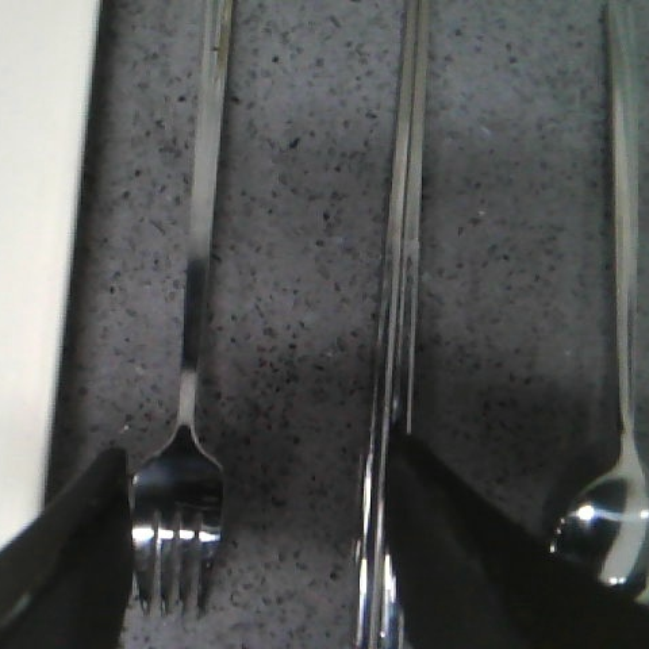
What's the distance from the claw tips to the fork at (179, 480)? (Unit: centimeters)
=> Roughly 6.4 centimeters.
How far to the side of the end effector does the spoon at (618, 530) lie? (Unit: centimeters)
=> 10.0 centimeters to the right, roughly.
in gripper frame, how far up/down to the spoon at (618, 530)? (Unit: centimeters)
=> You'd move 5.2 centimeters down.
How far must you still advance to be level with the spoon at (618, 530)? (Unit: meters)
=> Roughly 0.056 meters.
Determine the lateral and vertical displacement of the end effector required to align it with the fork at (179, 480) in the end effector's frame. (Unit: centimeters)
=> It's 2.1 centimeters to the left and 3.3 centimeters down.
